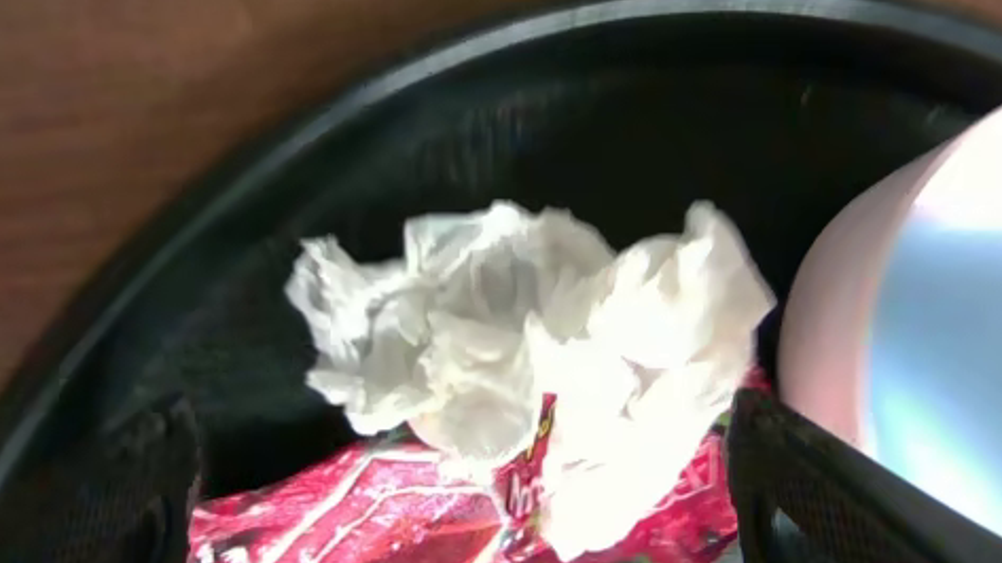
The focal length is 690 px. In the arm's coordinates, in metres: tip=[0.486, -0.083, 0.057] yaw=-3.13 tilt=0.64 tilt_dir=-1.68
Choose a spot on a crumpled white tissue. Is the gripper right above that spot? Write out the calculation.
Crumpled white tissue: at (509, 331)
Going straight down, the gripper lands at: (443, 388)
Offset right in the image ≈ 0.013 m
Offset up in the image ≈ 0.012 m
Image right, in the arm's axes = (cos(yaw), sin(yaw)) = (cos(-3.13), sin(-3.13)) = (-1.000, -0.012)
Image up, in the arm's axes = (-sin(yaw), cos(yaw)) = (0.012, -1.000)
Move = offset right × image right + offset up × image up = 0.013 × (-1.000, -0.012) + 0.012 × (0.012, -1.000) = (-0.013, -0.012) m
New position = tip + move = (0.486, -0.083) + (-0.013, -0.012) = (0.473, -0.095) m
Length of the move = √((-0.013)² + (-0.012)²) = 0.018 m
Lined up (within 0.02 m)? 0.018 < 0.02, so yes
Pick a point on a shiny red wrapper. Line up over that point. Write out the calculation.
Shiny red wrapper: at (361, 513)
Going straight down, the gripper lands at: (443, 388)
Offset right in the image ≈ -0.016 m
Offset up in the image ≈ -0.026 m
Image right, in the arm's axes = (cos(yaw), sin(yaw)) = (cos(-3.13), sin(-3.13)) = (-1.000, -0.012)
Image up, in the arm's axes = (-sin(yaw), cos(yaw)) = (0.012, -1.000)
Move = offset right × image right + offset up × image up = -0.016 × (-1.000, -0.012) + (-0.026) × (0.012, -1.000) = (0.016, 0.026) m
New position = tip + move = (0.486, -0.083) + (0.016, 0.026) = (0.502, -0.057) m
Length of the move = √(0.016² + 0.026²) = 0.031 m
Lined up already (within 0.02 m)? 0.031 ≥ 0.02, so no
